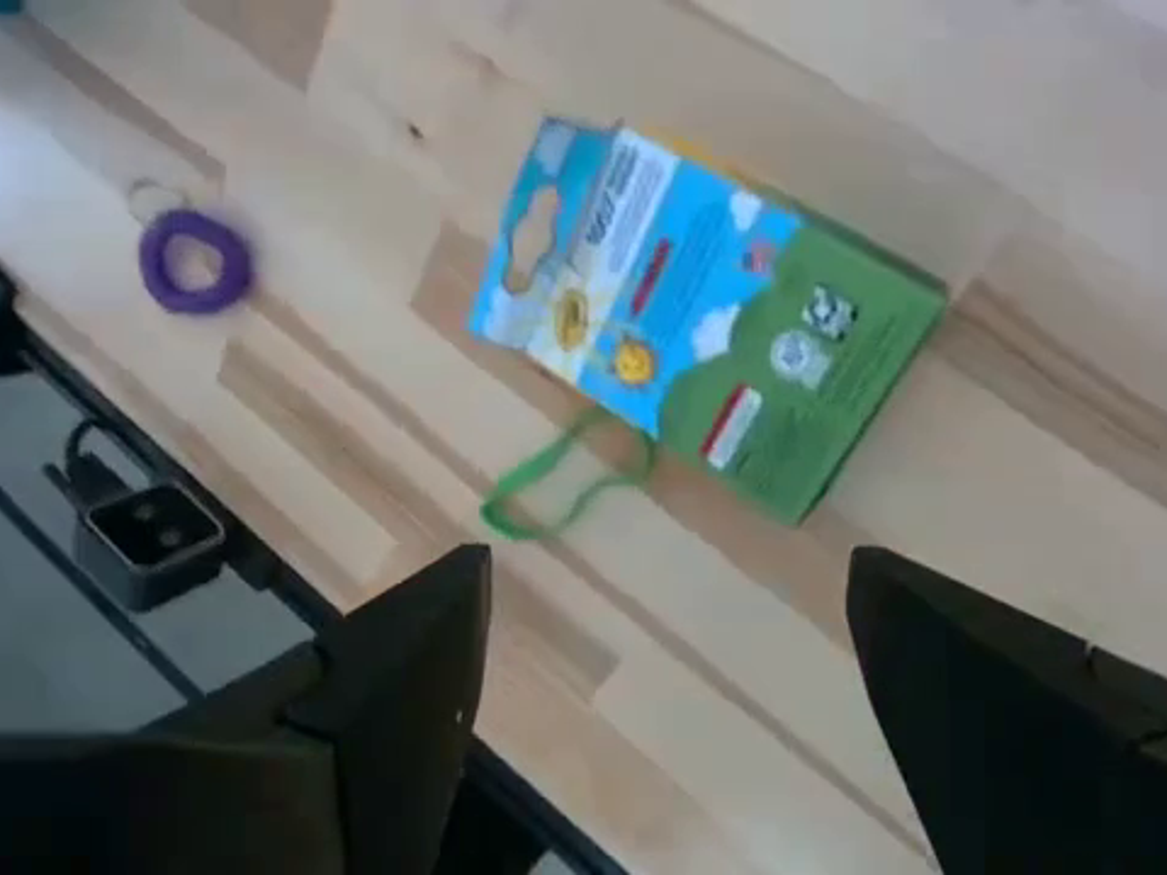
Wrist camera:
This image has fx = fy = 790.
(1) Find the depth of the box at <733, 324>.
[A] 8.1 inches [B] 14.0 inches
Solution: [A]
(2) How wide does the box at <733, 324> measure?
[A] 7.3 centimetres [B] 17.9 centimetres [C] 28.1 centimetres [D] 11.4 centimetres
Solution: [A]
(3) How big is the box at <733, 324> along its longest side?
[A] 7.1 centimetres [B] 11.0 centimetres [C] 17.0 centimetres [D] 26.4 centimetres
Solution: [B]
